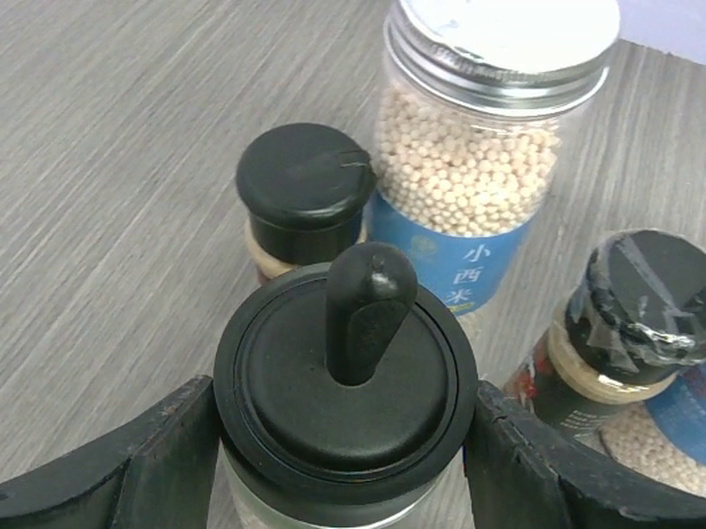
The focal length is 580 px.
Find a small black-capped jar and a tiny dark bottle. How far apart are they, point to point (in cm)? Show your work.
Small black-capped jar: pixel (304, 187), depth ≈ 16.6 cm
Tiny dark bottle: pixel (637, 320), depth ≈ 14.8 cm
Difference across the image ≈ 9.5 cm
Depth difference = 16.6 − 14.8 = 1.8 cm
Straight-line distance = √(difference across the image² + depth difference²) = √(9.5² + 1.8²) = 9.7 cm
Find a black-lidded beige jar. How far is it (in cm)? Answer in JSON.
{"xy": [344, 360], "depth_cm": 11.8}
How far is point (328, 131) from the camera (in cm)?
17.9
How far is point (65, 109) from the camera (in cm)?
32.1
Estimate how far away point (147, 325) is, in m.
0.26
